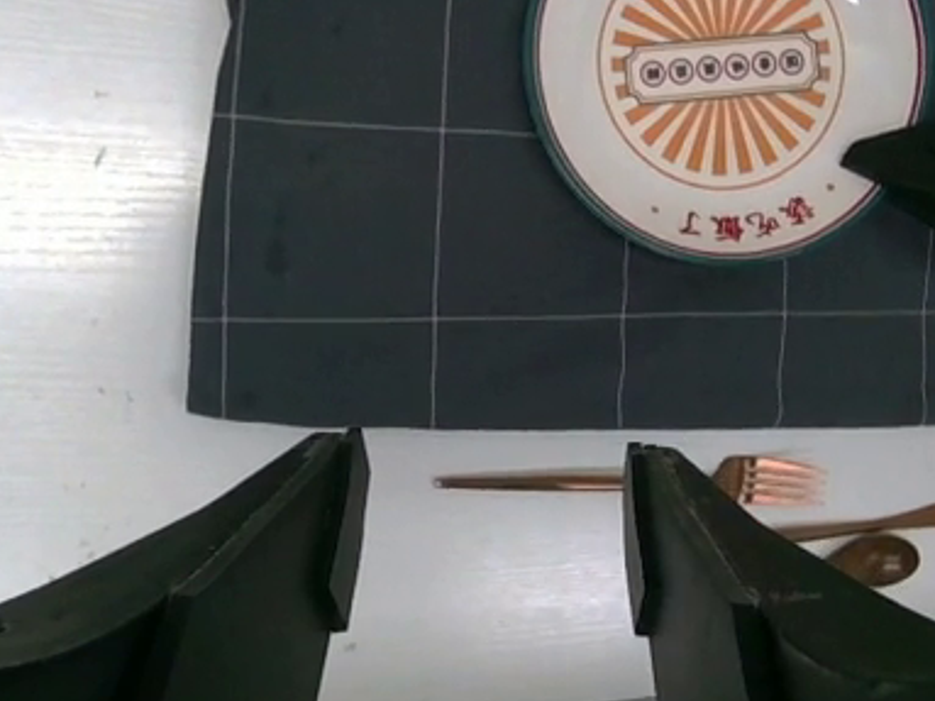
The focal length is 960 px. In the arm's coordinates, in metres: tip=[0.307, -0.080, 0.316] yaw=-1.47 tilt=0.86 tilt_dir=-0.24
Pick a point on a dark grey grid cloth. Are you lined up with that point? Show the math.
Dark grey grid cloth: at (406, 269)
Spot straight below the gripper: (276, 334)
Gap right in the image ≈ 0.059 m
Gap up in the image ≈ 0.028 m
Image right, in the arm's axes = (cos(yaw), sin(yaw)) = (cos(-1.47), sin(-1.47)) = (0.101, -0.995)
Image up, in the arm's axes = (-sin(yaw), cos(yaw)) = (0.995, 0.101)
Move = gap right · image right + gap up · image up = 0.059 · (0.101, -0.995) + 0.028 · (0.995, 0.101) = (0.034, -0.056) m
Goal = tip + move = (0.307, -0.080) + (0.034, -0.056) = (0.341, -0.136) m
Length of the move = √(0.034² + (-0.056)²) = 0.066 m
Lined up (within 0.02 m)? 0.066 ≥ 0.02, so no
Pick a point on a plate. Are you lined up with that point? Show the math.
Plate: at (726, 25)
Spot straight below the gripper: (276, 334)
Gap right in the image ≈ 0.221 m
Gap up in the image ≈ 0.152 m
Image right, in the arm's axes = (cos(yaw), sin(yaw)) = (cos(-1.47), sin(-1.47)) = (0.101, -0.995)
Image up, in the arm's axes = (-sin(yaw), cos(yaw)) = (0.995, 0.101)
Move = gap right · image right + gap up · image up = 0.221 · (0.101, -0.995) + 0.152 · (0.995, 0.101) = (0.174, -0.205) m
Goal = tip + move = (0.307, -0.080) + (0.174, -0.205) = (0.481, -0.285) m
Length of the move = √(0.174² + (-0.205)²) = 0.269 m
Lined up (within 0.02 m)? 0.269 ≥ 0.02, so no
